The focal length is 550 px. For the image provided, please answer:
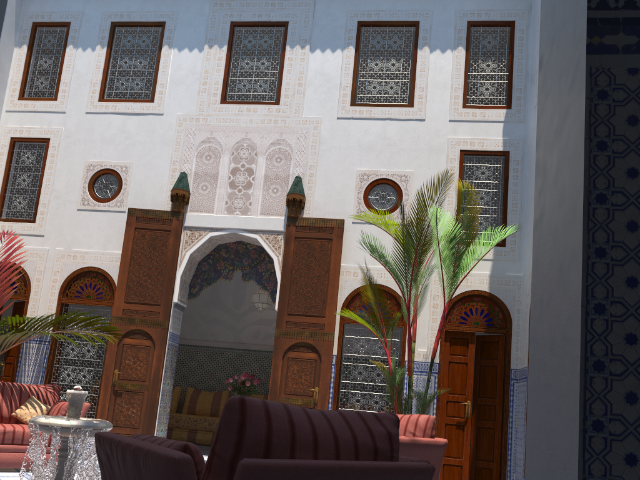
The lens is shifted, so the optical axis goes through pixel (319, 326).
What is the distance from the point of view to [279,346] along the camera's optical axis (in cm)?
524

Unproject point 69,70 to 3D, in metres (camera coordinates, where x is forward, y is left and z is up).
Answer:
(6.10, 2.80, 2.85)

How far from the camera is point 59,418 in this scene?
277cm

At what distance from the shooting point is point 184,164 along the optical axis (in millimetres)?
5745

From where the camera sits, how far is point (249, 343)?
773 centimetres

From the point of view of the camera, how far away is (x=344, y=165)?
5537 mm

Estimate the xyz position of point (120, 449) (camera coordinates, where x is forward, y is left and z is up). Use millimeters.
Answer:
(1375, 500, -308)

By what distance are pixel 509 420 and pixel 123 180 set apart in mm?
4566

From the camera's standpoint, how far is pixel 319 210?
5.49 metres

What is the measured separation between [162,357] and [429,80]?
3.87 m

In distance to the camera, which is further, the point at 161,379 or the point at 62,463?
the point at 161,379

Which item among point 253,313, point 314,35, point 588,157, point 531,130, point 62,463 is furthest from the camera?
point 253,313

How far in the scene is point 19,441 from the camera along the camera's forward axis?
417cm

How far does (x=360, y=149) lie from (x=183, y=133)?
189cm

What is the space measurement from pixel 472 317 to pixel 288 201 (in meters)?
2.13

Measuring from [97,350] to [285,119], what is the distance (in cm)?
445

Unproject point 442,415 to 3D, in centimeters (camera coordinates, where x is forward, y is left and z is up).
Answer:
(505, -113, -82)

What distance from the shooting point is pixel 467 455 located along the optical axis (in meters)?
4.97

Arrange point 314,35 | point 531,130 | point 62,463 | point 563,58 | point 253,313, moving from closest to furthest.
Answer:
point 563,58
point 62,463
point 531,130
point 314,35
point 253,313

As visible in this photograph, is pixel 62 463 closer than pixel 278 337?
Yes

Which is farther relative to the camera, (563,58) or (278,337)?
(278,337)

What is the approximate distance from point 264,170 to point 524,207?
2600 millimetres

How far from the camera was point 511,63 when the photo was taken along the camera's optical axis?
5500mm
